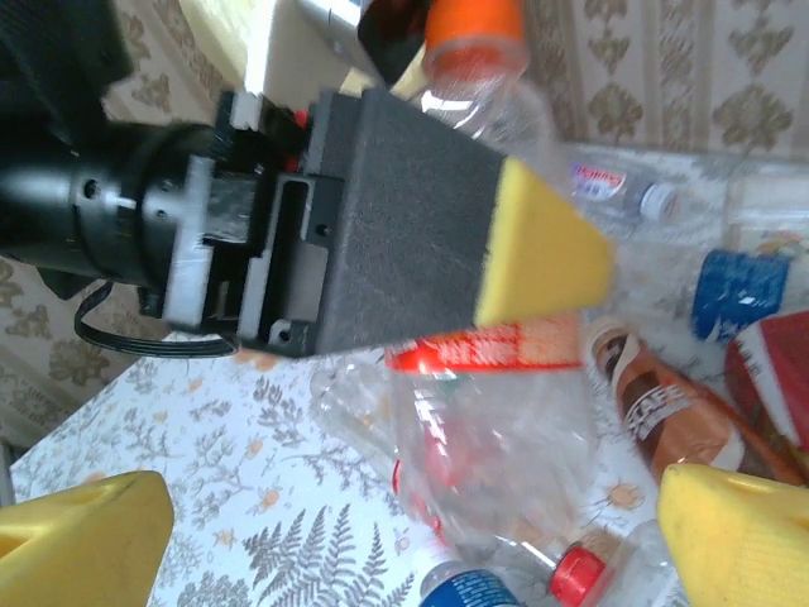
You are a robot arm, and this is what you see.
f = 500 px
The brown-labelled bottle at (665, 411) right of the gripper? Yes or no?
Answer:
Yes.
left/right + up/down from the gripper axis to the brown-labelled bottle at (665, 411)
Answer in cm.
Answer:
right: 14.3, down: 9.8
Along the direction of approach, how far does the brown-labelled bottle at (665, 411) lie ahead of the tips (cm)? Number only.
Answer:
15.0
